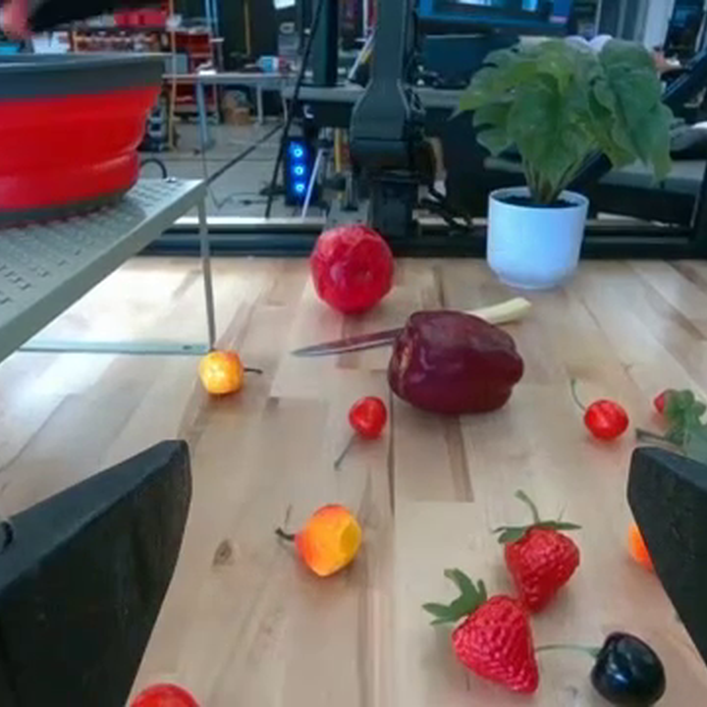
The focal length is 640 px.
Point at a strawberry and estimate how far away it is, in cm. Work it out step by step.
Location: (491, 639)
Endpoints: (467, 668), (512, 599)
Size in pixels = sqrt((512 - 467)^2 + (668 - 599)^2) = 82 px
Physical size: about 3.1 cm
Depth = focal length * physical size / size in pixels = 640 * 3.1 / 82 = 24.2 cm
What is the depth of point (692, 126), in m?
0.767
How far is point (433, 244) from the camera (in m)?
0.743
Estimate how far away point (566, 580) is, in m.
0.280
